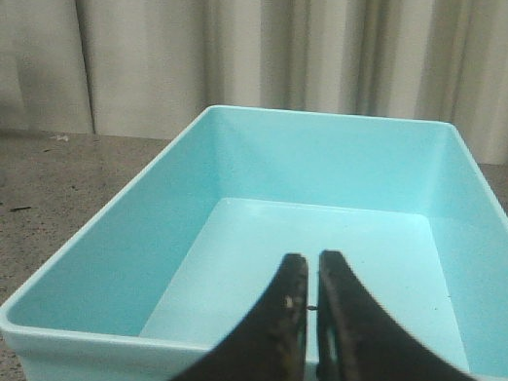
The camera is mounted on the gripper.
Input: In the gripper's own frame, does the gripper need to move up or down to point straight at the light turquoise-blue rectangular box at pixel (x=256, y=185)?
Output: down
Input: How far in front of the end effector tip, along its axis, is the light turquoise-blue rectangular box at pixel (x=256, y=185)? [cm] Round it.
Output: 36
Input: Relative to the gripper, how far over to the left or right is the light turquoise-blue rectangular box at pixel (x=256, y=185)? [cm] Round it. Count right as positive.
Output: -5
